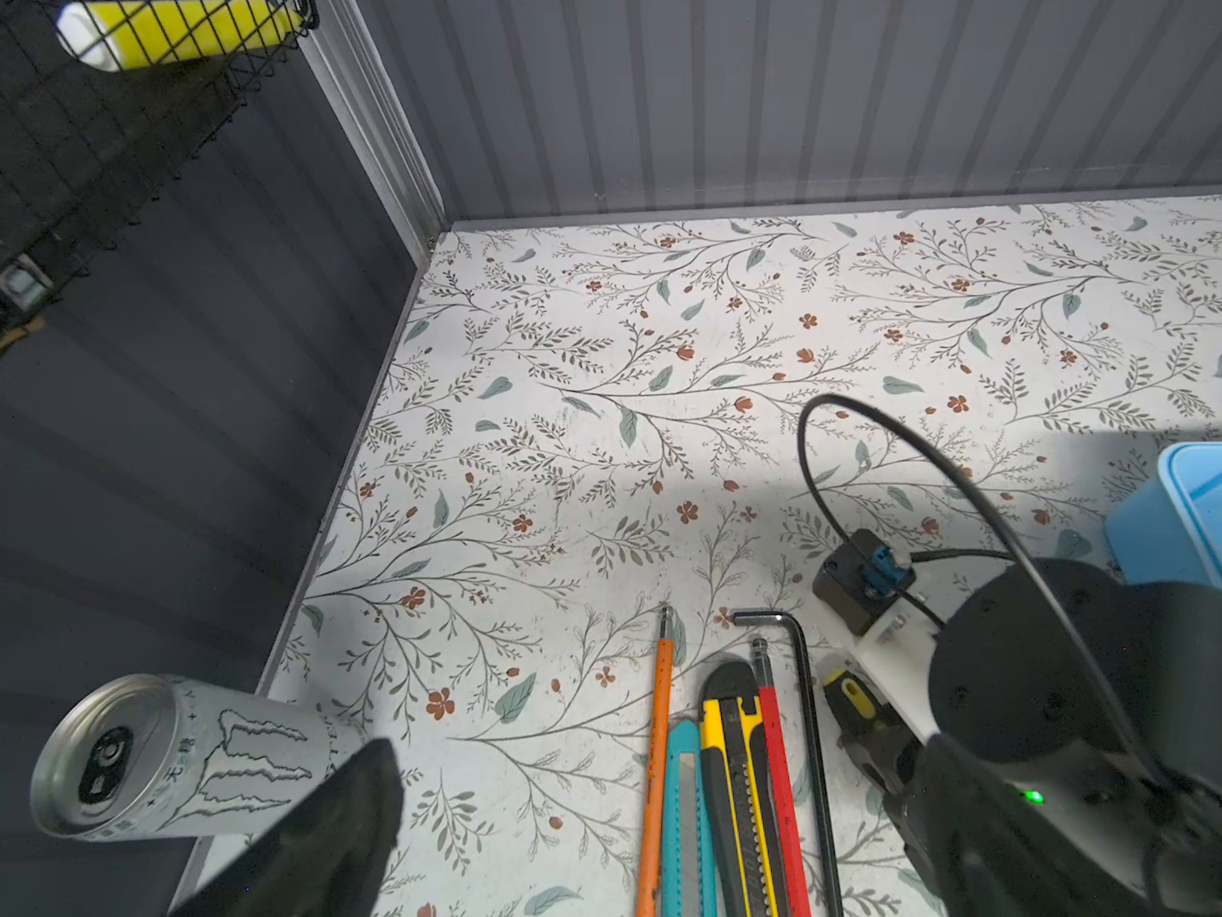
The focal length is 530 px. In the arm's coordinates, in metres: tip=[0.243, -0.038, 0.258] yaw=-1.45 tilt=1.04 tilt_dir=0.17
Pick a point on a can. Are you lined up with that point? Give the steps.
Can: at (170, 757)
Going straight down, the gripper lands at: (693, 813)
Gap right in the picture ≈ -0.199 m
Gap up in the picture ≈ 0.016 m
Picture right, in the arm's axes = (cos(yaw), sin(yaw)) = (cos(-1.45), sin(-1.45)) = (0.121, -0.993)
Picture up, in the arm's axes = (-sin(yaw), cos(yaw)) = (0.993, 0.121)
Move = gap right × picture right + gap up × picture up = -0.199 × (0.121, -0.993) + 0.016 × (0.993, 0.121) = (-0.008, 0.200) m
New position = tip + move = (0.243, -0.038) + (-0.008, 0.200) = (0.235, 0.162) m
Length of the move = √((-0.008)² + 0.200²) = 0.200 m
Lined up (within 0.02 m)? 0.200 ≥ 0.02, so no
